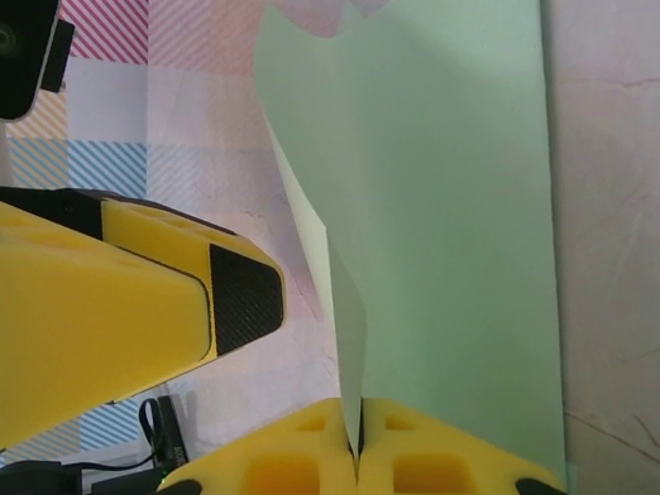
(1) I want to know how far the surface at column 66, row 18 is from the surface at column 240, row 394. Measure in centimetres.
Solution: 43.0
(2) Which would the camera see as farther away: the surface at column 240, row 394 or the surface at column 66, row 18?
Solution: surface at column 66, row 18
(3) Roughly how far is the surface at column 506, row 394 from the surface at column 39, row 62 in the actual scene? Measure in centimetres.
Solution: 15.1
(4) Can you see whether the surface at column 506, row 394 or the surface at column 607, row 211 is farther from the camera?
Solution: surface at column 506, row 394
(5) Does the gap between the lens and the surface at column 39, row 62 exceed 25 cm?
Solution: No.
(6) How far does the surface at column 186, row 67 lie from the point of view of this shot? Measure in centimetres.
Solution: 34.0
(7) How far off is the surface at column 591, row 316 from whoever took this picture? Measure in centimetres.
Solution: 7.7
